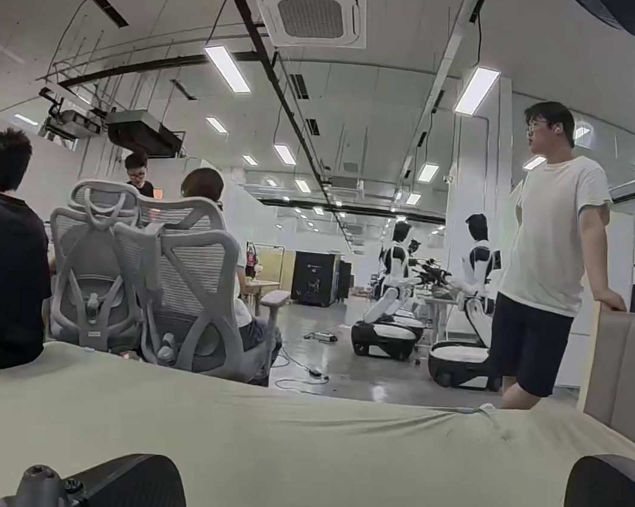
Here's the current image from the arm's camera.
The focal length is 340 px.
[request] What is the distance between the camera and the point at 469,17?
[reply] 3.32 m
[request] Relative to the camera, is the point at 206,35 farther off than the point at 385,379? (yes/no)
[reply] yes
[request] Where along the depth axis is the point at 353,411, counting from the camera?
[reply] 0.84 m
